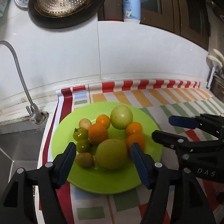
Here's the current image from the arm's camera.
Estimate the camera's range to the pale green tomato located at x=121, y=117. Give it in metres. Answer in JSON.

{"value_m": 0.210}

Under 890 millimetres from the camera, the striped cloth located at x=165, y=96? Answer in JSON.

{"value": true}

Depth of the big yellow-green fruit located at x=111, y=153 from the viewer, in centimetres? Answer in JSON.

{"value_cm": 13.6}

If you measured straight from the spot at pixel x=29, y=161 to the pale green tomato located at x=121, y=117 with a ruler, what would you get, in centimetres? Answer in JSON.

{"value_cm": 24.0}

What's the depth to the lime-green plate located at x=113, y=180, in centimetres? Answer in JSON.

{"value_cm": 13.5}

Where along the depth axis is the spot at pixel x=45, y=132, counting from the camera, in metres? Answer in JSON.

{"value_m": 0.223}

